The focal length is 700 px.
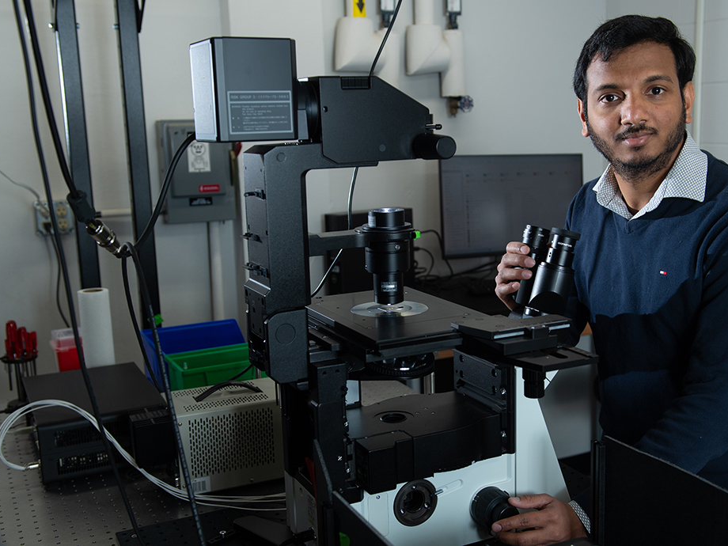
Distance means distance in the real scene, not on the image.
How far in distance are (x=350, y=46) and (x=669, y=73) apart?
62.3 inches

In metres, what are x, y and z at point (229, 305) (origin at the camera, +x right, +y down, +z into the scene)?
(-0.54, 0.13, 2.88)

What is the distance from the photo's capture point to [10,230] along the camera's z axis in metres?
2.57

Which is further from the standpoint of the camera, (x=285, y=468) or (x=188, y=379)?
(x=188, y=379)

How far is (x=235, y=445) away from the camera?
1214mm

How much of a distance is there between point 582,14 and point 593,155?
2.06 ft

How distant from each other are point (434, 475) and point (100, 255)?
6.92 feet

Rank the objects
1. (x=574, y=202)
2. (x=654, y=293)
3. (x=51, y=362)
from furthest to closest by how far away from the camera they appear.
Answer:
(x=51, y=362), (x=574, y=202), (x=654, y=293)

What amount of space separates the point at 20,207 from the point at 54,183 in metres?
0.16

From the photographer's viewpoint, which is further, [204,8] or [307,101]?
[204,8]

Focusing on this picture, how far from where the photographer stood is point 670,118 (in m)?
1.19

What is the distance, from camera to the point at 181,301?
285 centimetres

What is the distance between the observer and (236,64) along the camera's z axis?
0.81 meters

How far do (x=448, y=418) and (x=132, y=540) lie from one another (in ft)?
1.67

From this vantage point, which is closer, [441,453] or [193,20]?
[441,453]

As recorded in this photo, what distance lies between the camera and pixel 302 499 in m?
0.95

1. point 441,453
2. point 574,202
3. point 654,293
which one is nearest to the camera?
point 441,453

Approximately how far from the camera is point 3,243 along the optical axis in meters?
2.57

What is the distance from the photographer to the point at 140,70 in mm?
2192

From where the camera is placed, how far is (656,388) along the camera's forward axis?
1.20 meters

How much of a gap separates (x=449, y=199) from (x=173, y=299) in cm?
117

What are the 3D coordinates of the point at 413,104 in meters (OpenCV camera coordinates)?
(0.07, -0.22, 0.92)

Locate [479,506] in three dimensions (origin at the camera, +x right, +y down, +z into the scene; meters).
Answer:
(0.15, 0.31, 0.91)
